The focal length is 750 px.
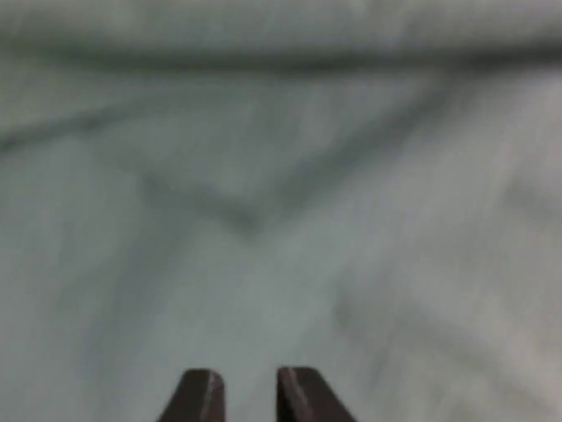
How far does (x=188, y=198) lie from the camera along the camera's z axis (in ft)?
0.91

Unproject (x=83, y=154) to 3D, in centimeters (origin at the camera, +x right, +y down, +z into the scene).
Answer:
(-7.6, -2.2, 28.5)

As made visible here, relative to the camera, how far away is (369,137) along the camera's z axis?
0.931ft

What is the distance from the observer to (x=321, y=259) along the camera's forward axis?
0.27 metres

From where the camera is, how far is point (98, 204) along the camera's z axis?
0.28 meters

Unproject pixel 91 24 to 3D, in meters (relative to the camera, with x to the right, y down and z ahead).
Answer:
(-0.077, -0.075, 0.300)

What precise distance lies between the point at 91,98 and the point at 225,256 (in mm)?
84

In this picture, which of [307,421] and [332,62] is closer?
[307,421]

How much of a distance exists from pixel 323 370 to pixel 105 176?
0.11 meters

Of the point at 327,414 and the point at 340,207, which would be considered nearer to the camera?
the point at 327,414

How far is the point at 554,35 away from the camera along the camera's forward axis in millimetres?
294

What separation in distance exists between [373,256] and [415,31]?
9.1cm

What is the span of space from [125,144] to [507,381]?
16.1 cm

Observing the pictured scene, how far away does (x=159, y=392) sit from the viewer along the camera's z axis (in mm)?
258

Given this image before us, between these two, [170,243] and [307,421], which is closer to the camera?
[307,421]

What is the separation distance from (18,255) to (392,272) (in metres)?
0.14

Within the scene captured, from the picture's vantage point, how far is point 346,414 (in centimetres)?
9.9

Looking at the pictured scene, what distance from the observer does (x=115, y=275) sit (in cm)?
27.1

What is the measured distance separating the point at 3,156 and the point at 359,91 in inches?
5.48

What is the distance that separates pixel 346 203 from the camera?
0.907ft

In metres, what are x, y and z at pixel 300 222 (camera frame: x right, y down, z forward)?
(0.007, 0.004, 0.275)
